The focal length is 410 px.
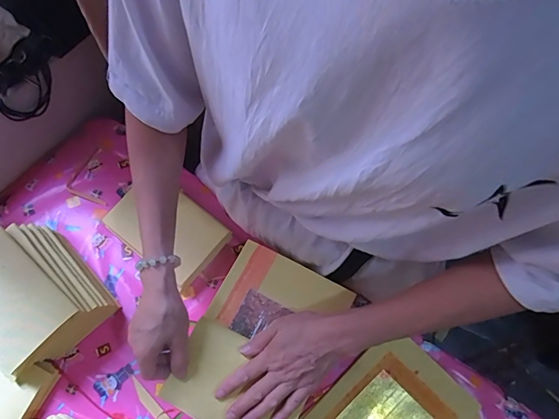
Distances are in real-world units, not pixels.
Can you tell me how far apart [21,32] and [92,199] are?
250 millimetres

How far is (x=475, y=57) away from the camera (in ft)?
0.677

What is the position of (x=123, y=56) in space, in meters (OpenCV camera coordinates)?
(-0.148, -0.141, 0.387)

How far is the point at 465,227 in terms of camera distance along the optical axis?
13.99 inches

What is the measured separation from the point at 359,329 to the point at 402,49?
304 millimetres

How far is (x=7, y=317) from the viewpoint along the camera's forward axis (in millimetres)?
466

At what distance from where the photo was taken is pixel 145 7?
0.339 meters

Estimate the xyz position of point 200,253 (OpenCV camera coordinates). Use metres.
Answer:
(-0.119, 0.067, 0.595)

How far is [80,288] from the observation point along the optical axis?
1.723 feet

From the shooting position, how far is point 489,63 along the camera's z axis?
0.207 meters

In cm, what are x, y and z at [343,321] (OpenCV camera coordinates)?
(6.7, 12.4, 44.6)

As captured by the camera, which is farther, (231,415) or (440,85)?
(231,415)

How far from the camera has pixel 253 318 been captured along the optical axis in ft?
1.698

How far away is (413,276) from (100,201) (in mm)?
481

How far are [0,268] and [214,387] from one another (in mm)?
317

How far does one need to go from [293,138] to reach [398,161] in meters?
0.075

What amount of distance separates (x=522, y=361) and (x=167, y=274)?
4.285 feet

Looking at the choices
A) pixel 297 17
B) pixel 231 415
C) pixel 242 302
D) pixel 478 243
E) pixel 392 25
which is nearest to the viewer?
pixel 392 25

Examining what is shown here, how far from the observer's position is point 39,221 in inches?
24.38

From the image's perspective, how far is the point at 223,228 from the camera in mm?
607

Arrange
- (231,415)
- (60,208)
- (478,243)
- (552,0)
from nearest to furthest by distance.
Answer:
(552,0) → (478,243) → (231,415) → (60,208)

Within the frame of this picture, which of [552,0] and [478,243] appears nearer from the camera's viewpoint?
[552,0]

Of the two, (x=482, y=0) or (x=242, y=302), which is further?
(x=242, y=302)
